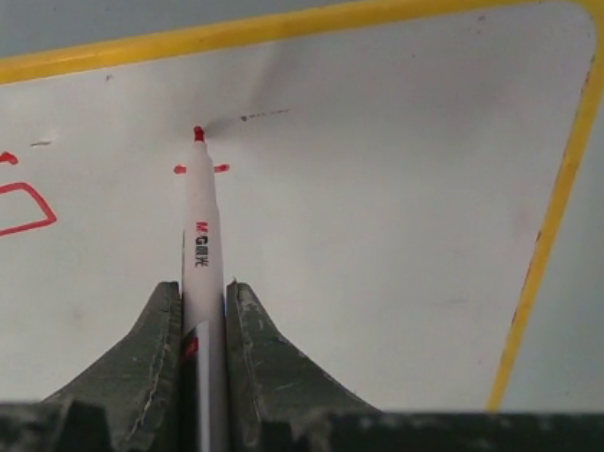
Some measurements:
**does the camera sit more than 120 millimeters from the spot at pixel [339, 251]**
Yes.

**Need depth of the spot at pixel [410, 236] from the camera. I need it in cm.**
About 23.5 centimeters.

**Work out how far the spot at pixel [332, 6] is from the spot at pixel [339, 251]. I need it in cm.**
About 9.3 centimeters.

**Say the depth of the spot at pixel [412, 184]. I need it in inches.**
About 8.6 inches.

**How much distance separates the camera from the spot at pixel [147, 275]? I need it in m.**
About 0.226 meters.

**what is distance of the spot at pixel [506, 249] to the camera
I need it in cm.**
About 24.8 centimeters.

